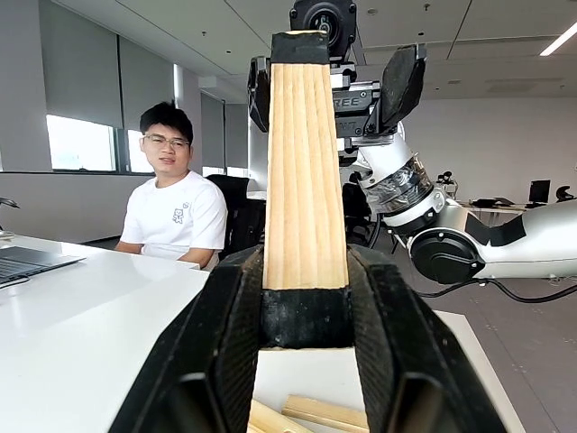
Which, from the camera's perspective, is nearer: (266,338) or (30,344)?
(266,338)

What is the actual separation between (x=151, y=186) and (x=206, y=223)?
27.3cm

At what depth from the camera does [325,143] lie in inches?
4.90

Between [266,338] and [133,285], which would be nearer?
[266,338]

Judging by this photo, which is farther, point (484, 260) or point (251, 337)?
point (484, 260)

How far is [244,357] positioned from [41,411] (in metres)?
0.448

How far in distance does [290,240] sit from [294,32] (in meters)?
0.129

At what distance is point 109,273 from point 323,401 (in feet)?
2.350

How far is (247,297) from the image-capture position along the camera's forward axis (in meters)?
0.070

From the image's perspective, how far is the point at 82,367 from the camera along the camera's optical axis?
0.414 m

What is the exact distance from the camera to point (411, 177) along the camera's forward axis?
0.284 meters

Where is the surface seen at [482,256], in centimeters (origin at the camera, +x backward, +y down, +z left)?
(-29.6, 2.4, -19.9)

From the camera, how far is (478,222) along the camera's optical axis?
0.305 meters

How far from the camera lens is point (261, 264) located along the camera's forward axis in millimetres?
91

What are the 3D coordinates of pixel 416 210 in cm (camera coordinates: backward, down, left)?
(-29.6, -2.6, -12.8)

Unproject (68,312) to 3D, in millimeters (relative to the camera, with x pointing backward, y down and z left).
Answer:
(-566, 162, 474)

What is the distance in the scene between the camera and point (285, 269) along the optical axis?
0.304 ft

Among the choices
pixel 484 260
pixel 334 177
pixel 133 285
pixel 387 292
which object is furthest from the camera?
pixel 133 285

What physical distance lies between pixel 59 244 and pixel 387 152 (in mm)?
1226

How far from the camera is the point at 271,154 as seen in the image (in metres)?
0.121

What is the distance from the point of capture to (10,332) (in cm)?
48.5

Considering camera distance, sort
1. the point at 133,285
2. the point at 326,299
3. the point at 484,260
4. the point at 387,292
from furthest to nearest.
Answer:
the point at 133,285
the point at 484,260
the point at 326,299
the point at 387,292

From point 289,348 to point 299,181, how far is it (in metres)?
0.065
